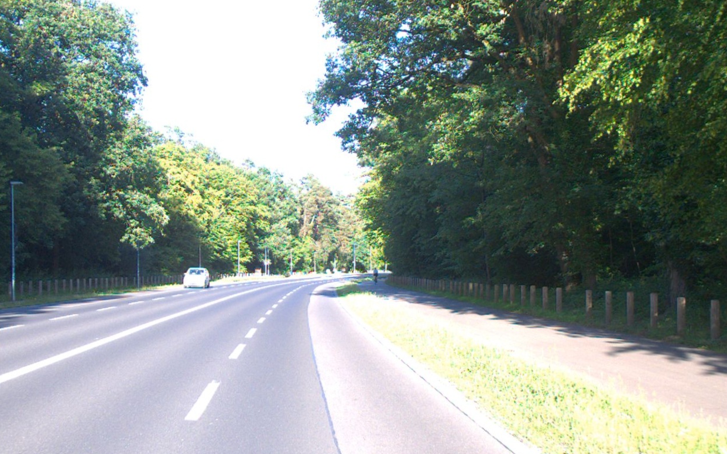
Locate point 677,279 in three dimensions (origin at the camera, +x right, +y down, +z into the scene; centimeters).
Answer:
(780, 125, 2409)

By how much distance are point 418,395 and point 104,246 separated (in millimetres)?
61238

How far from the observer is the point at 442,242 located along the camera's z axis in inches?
2592

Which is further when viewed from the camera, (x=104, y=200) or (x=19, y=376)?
(x=104, y=200)

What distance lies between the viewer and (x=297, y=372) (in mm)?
13680

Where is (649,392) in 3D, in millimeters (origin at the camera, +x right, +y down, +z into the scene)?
(3536, 1966, 11927)

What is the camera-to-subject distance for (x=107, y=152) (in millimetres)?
59426

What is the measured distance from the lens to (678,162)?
68.9 ft

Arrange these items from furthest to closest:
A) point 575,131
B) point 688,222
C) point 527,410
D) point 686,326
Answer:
point 575,131 > point 688,222 > point 686,326 > point 527,410

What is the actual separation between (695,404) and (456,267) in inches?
1813

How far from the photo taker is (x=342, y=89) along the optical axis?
1425 inches

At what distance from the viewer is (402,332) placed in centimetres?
2250

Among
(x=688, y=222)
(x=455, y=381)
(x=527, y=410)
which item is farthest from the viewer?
(x=688, y=222)

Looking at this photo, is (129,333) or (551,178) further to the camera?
(551,178)

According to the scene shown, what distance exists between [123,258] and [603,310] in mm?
49084

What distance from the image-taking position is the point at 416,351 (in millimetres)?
17446

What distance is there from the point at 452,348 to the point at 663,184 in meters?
6.92

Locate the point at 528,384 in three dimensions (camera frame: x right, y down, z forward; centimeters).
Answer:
(208, 188, 1199)

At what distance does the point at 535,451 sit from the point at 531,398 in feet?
9.60

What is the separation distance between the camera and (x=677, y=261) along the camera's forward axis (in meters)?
24.1

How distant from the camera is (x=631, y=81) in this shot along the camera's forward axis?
18.3m

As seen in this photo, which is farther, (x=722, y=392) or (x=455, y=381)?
(x=455, y=381)

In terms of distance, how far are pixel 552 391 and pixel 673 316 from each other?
13185mm
